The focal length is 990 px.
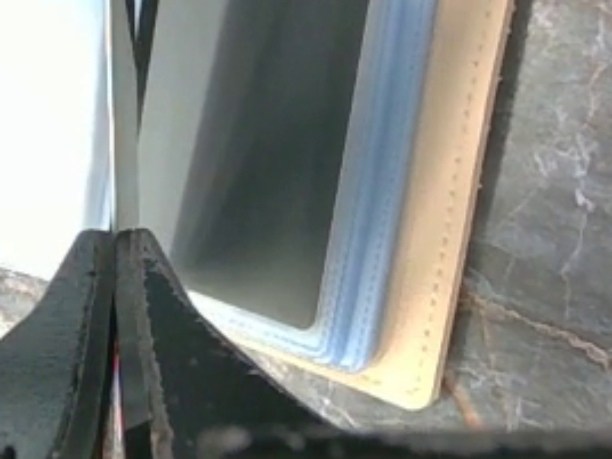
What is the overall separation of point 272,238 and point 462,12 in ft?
0.18

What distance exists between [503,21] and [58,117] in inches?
3.94

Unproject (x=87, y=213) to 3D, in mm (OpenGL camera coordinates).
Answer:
(-49, 4, -219)

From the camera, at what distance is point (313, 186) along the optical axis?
194mm

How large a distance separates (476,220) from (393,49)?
1.39 inches

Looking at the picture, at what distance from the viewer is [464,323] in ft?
0.64

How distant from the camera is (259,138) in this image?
19.8 cm

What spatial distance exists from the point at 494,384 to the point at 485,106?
5.1 cm

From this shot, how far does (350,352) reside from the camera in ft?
0.64

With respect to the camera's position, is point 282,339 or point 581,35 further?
point 282,339

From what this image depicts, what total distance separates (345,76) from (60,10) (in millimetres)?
72

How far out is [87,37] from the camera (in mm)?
215

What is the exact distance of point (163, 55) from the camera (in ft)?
0.68

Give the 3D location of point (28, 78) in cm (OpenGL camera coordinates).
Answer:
(-6.4, 3.5, -22.1)

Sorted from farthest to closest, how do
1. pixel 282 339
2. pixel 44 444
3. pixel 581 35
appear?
1. pixel 282 339
2. pixel 581 35
3. pixel 44 444

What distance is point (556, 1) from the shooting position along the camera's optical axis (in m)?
0.18

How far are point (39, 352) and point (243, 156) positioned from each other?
0.11 meters

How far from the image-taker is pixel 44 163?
222 mm

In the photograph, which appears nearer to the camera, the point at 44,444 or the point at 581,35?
the point at 44,444

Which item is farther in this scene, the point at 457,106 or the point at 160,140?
the point at 160,140

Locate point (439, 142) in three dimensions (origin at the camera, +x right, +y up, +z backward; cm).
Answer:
(2.3, 1.6, -18.6)

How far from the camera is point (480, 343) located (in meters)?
0.19

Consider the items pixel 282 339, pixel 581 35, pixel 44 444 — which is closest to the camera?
pixel 44 444
